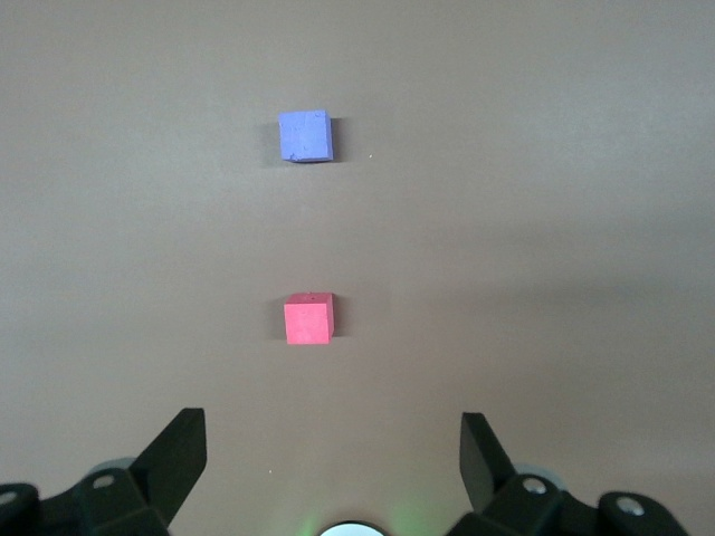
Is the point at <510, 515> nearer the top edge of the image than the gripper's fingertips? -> No
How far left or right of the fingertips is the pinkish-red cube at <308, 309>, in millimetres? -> Left 62 mm
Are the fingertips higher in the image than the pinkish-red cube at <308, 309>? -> No
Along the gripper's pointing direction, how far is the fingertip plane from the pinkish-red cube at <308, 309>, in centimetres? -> 43.0 cm
